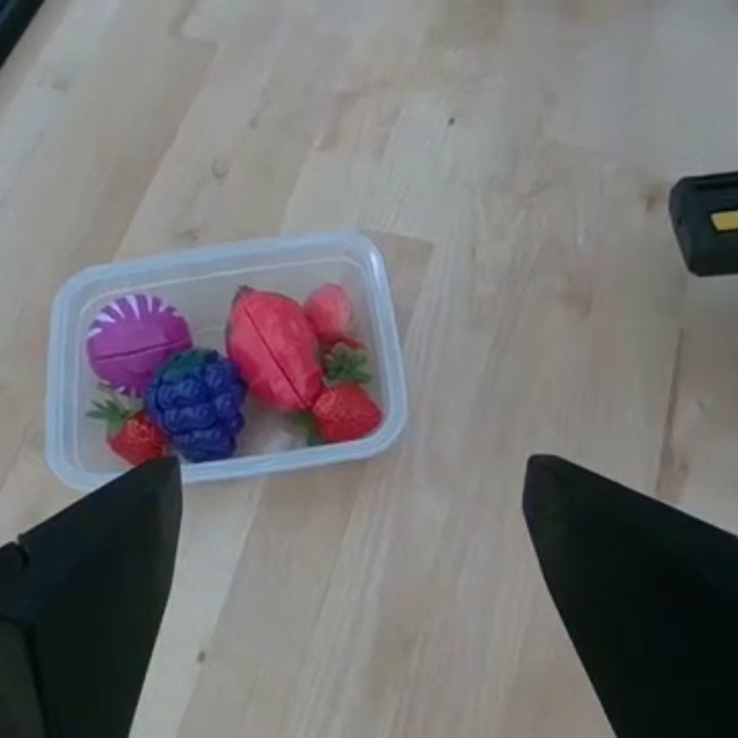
The forward offset of the container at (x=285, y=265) from the gripper's fingertips along the gripper's axis is 26 centimetres.
In this image, the container sits on the gripper's left.
In the photo, the produce at (x=195, y=388) is found to the left of the gripper.
For the fingers to line up with the strawberry at (x=136, y=439), the hand should shift 9 centimetres to the left.
